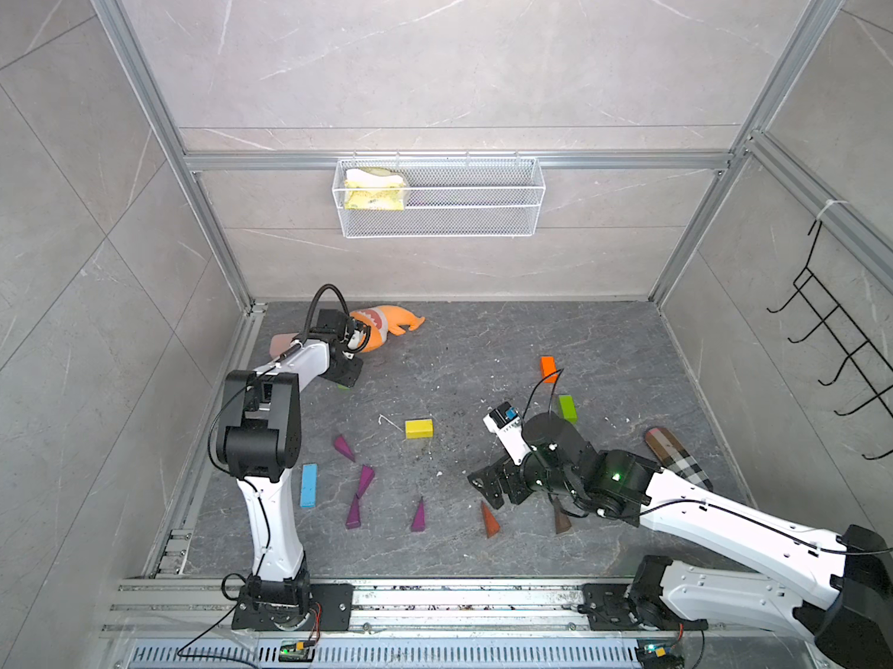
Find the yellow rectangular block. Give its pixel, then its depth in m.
(424, 429), 0.951 m
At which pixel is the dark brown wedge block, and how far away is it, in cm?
(563, 522), 82.0 cm
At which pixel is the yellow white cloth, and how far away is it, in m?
(366, 188), 0.884 m
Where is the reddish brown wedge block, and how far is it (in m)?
(492, 525), 0.824 m
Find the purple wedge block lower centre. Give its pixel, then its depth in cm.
(419, 520), 83.2 cm
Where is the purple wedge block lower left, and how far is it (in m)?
(353, 520), 0.827 m
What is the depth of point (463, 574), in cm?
78.8
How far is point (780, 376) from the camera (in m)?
0.857
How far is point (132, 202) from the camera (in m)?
0.806
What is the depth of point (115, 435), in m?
0.776
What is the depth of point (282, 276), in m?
1.206
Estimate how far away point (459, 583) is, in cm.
78.0
